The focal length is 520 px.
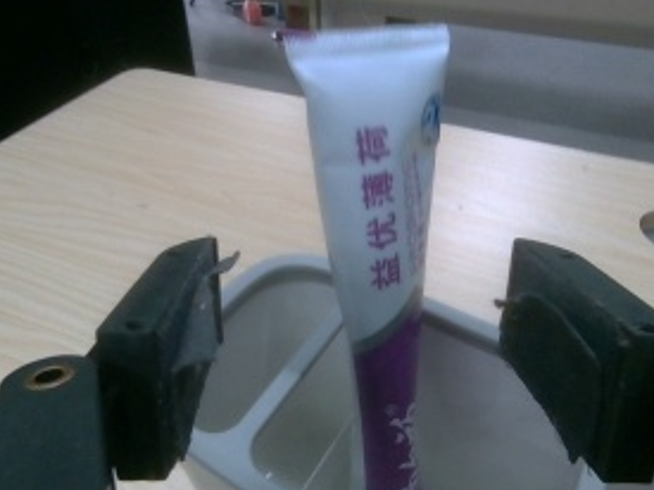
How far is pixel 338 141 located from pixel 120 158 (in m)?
0.375

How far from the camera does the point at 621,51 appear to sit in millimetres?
2084

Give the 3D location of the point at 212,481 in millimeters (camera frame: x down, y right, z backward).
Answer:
(61, -29, -132)

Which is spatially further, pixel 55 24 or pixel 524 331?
pixel 55 24

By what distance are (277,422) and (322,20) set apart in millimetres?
1676

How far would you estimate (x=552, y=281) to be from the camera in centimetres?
8.6

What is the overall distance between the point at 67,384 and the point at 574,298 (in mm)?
72

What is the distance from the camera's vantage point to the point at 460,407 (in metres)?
0.163

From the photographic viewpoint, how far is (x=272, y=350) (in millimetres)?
168

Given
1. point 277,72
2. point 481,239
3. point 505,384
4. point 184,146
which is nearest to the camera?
point 505,384

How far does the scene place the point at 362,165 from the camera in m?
0.108

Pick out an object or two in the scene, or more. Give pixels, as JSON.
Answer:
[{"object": "white holder", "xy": [312, 426]}, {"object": "white-and-purple tube", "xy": [379, 248]}]

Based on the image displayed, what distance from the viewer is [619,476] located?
0.237 feet

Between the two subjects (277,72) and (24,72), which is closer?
(24,72)

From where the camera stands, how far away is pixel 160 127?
0.473 m

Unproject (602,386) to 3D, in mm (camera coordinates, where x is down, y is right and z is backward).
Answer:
(19, 38, -72)

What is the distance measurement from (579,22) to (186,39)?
1.023 metres

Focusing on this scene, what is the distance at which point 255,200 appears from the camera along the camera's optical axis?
38.7cm
